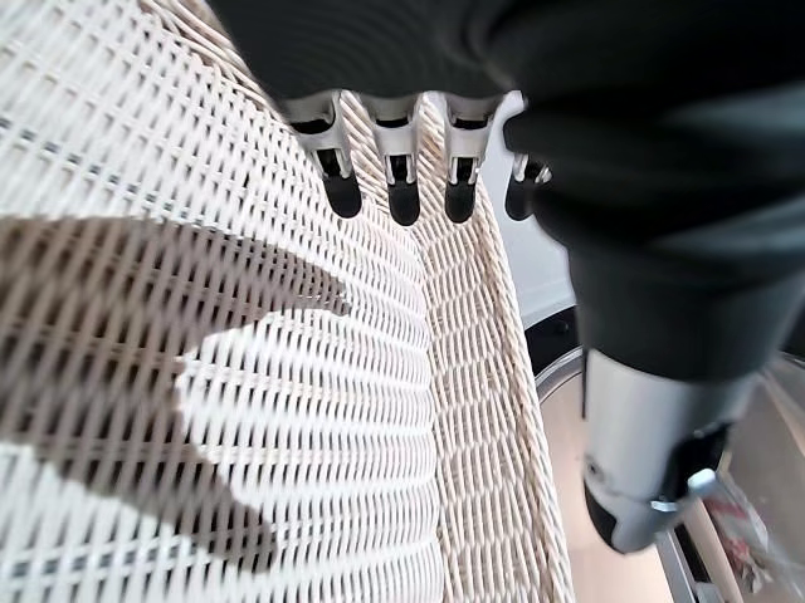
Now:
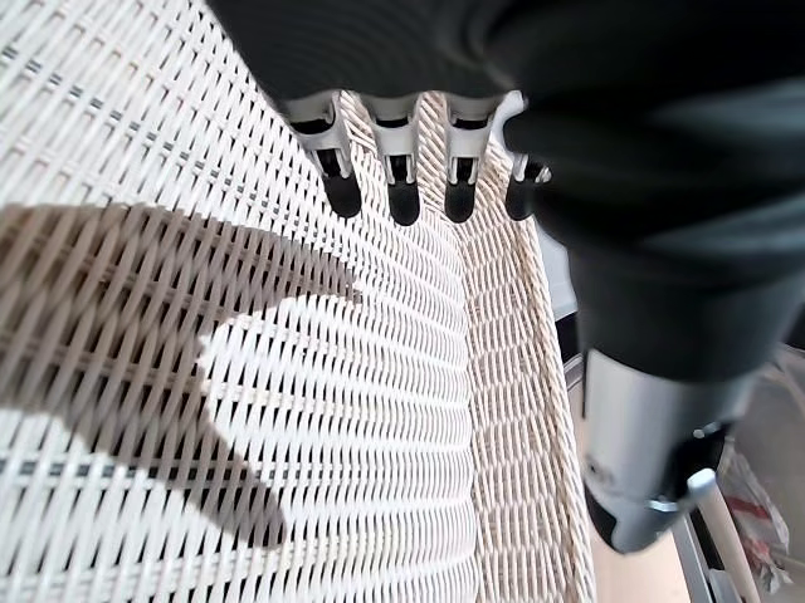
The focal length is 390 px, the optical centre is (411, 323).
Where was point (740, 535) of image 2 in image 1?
[720, 537]
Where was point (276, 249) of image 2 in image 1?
[173, 257]
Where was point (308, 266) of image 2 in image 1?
[221, 278]
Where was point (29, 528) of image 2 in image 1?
out of view
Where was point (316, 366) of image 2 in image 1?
[229, 401]
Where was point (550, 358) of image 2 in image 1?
[520, 372]
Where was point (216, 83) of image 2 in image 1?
[94, 55]
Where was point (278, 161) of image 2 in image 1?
[181, 150]
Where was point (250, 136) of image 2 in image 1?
[141, 119]
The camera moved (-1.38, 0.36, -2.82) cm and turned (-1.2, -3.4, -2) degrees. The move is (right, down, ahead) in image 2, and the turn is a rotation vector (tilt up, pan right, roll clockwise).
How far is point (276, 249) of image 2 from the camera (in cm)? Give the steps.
Match in image 1: (173, 257)
Lens distortion: small
With the camera's turn undone = (173, 257) rotated by (1.2, 3.4, 2) degrees = (205, 243)
Parallax in x = 205 − 276 = -71 px
Pixels from centre = 205 − 411 = -206 px
Depth = (focal length × move right − pixels from centre × move ahead) / parallax = (390 × (-1.38) − (-206) × (-2.82)) / (-71) = (-538.2 − 580.92) / (-71) = -1119.12 / (-71) = 15.8 cm
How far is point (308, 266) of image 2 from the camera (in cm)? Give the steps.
Match in image 1: (221, 278)
Lens distortion: small
With the camera's turn undone = (221, 278) rotated by (1.2, 3.4, 2) degrees = (250, 265)
Parallax in x = 250 − 308 = -58 px
Pixels from centre = 250 − 411 = -161 px
Depth = (focal length × move right − pixels from centre × move ahead) / parallax = (390 × (-1.38) − (-161) × (-2.82)) / (-58) = (-538.2 − 454.02) / (-58) = -992.22 / (-58) = 17.1 cm
